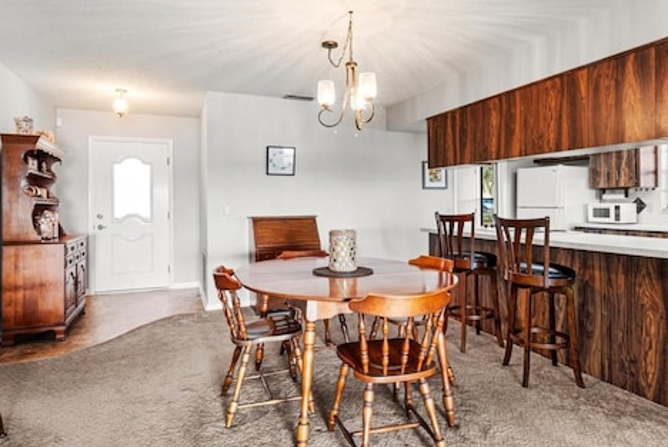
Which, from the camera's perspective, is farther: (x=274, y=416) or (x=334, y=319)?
(x=334, y=319)

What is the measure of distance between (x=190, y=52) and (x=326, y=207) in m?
2.48

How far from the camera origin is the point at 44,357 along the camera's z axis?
3540 millimetres

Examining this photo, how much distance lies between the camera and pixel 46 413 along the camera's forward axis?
102 inches

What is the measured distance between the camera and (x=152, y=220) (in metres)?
6.19

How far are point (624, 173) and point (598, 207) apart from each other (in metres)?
0.48

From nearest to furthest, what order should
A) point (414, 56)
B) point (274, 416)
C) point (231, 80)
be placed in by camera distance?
1. point (274, 416)
2. point (414, 56)
3. point (231, 80)

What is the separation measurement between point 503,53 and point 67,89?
14.5 feet

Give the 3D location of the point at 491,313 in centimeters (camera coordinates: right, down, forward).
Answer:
(124, 70, 354)

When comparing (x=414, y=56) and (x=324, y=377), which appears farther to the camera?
(x=414, y=56)

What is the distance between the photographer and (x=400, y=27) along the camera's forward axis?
10.3 ft

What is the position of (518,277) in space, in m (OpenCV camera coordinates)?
(1.15, 0.33, 2.81)

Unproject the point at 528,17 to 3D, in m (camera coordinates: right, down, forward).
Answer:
(1.33, -1.40, 2.97)

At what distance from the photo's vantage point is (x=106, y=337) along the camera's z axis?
4.07 meters

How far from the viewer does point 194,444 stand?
7.33 ft

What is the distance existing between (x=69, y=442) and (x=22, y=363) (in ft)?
4.86

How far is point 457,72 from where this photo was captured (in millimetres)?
4250

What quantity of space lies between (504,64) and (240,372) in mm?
3173

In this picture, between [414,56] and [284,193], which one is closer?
[414,56]

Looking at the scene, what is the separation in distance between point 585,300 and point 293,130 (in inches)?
142

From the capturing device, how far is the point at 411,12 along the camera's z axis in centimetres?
286

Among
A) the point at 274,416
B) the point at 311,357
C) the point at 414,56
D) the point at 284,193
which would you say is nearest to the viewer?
the point at 311,357

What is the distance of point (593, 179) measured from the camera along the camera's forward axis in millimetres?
5588
